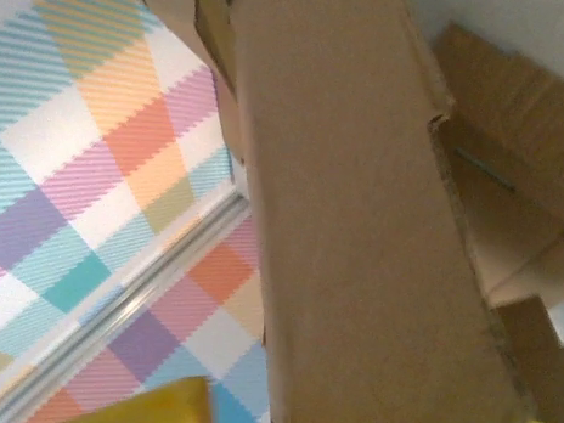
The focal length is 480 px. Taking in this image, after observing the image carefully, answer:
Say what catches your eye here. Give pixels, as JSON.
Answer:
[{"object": "box", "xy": [364, 230]}]

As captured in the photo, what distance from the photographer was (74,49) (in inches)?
17.27

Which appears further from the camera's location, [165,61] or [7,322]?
[7,322]

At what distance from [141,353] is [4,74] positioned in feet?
1.677

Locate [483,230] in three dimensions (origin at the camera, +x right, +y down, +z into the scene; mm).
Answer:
(186, 17, 439)

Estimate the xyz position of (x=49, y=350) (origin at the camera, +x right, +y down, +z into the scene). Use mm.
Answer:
(-363, 217, 739)

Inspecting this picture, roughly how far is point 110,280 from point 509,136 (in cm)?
61.9

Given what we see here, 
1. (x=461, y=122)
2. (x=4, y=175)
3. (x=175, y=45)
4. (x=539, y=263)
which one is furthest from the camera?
(x=175, y=45)

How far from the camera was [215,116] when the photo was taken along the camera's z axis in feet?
2.239

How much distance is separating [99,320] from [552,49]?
72.7 centimetres

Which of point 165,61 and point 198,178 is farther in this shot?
point 198,178

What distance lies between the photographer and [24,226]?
0.531 meters

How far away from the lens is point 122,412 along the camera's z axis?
0.076m

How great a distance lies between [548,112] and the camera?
0.304m

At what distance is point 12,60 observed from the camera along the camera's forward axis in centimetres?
39.9

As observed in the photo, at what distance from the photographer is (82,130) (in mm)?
508

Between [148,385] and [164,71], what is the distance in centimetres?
49.0

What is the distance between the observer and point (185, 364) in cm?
77.0
